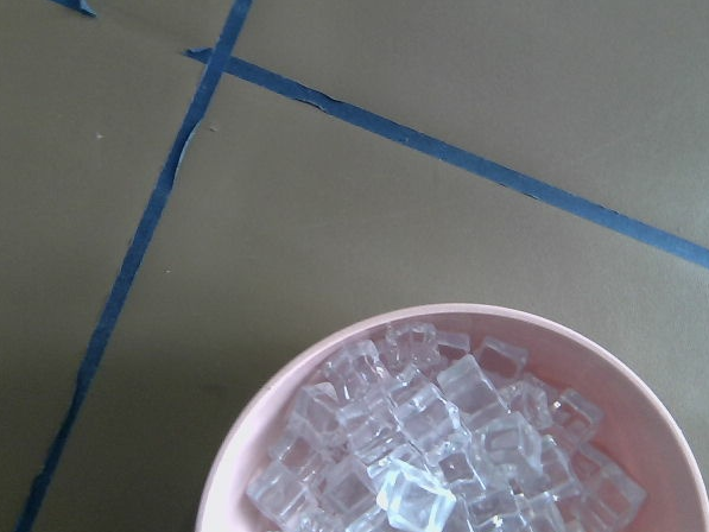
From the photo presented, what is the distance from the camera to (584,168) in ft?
1.020

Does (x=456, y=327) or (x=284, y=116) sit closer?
(x=456, y=327)

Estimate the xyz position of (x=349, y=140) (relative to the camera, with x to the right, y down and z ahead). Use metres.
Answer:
(-0.003, -0.071, 0.310)

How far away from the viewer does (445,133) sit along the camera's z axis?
0.310m

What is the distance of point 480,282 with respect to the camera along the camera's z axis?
12.28 inches

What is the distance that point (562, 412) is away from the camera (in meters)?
0.264

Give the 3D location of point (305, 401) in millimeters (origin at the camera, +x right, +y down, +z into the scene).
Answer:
(-23, 65, 264)

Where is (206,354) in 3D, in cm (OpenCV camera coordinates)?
(-8.4, 5.0, 31.3)

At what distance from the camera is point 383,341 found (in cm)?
26.2

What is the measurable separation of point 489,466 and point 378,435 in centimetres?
5.1

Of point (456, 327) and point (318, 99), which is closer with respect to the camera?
point (456, 327)

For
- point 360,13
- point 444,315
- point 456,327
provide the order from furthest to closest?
point 360,13 → point 456,327 → point 444,315

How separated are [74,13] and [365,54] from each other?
0.166 m

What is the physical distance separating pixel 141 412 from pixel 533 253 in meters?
0.240

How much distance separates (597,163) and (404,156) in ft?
0.360

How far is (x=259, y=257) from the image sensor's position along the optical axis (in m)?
0.312

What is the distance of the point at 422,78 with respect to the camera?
1.016 feet

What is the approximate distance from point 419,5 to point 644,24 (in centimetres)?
12.8

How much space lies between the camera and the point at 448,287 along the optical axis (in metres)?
0.312

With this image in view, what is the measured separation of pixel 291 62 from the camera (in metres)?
0.310

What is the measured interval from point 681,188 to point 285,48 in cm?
23.8

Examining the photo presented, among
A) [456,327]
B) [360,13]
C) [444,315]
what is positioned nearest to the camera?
[444,315]
